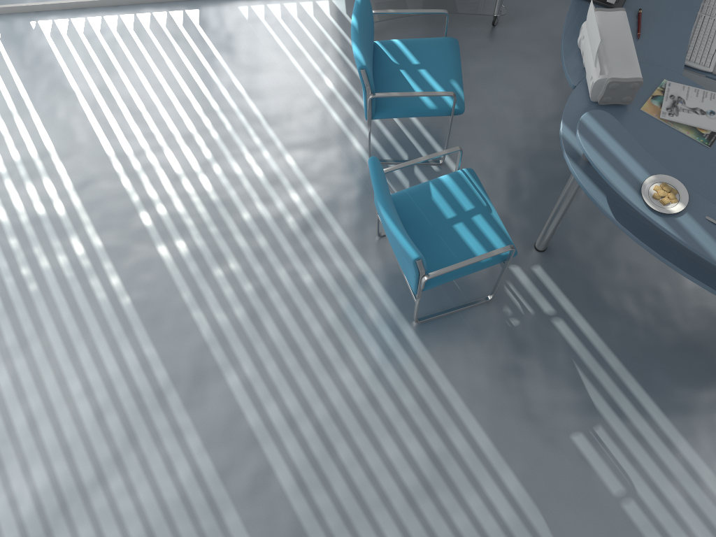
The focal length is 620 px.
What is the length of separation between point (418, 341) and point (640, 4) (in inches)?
70.6

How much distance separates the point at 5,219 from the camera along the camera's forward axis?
3199 mm

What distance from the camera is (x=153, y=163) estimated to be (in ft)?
10.9

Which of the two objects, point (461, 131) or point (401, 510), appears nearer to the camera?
point (401, 510)

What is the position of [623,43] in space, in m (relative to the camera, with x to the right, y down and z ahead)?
(1.05, -0.89, 2.45)

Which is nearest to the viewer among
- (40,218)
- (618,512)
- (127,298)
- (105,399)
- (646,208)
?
(646,208)

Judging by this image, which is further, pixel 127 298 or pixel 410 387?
pixel 127 298

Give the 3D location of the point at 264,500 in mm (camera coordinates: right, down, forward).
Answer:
(-391, 973, 2595)

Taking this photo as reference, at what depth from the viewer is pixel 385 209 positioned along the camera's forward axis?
2385 millimetres

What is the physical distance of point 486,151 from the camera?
333 centimetres

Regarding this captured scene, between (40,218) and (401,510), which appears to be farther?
(40,218)

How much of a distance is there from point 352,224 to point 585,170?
1203 mm

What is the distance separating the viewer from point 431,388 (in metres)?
2.79

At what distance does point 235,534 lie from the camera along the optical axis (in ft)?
8.34

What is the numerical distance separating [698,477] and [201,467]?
2.10 m

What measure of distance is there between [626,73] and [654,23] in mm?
497

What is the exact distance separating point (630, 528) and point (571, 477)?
29 centimetres

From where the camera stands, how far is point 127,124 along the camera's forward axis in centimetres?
345

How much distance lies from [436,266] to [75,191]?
6.49 feet

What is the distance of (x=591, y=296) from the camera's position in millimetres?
2963

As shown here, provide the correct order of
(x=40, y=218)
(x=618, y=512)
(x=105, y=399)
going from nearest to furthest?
(x=618, y=512) < (x=105, y=399) < (x=40, y=218)

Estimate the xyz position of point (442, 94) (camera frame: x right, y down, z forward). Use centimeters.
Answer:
(38, -79, 281)

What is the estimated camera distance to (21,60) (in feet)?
12.0
